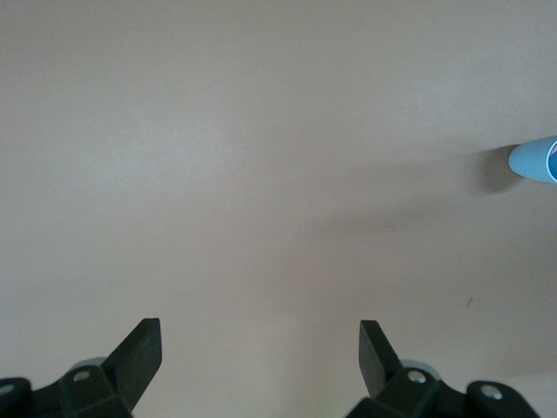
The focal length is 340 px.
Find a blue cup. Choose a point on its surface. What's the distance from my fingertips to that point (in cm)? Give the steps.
Where the fingertips would meet: pixel (260, 340), depth ≈ 16.4 cm
Blue cup: pixel (533, 160), depth ≈ 52.2 cm
Forward = object depth − fingertip depth = 52.2 − 16.4 = 35.8 cm
Right of the fingertips ≈ 40.4 cm
Down from the fingertips ≈ -14.4 cm
Total distance = √(forward² + right² + down²) = √(35.8² + 40.4² + (-14.4)²) = 55.9 cm
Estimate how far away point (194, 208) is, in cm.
60.7
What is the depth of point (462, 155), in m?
0.592
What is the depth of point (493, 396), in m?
0.094
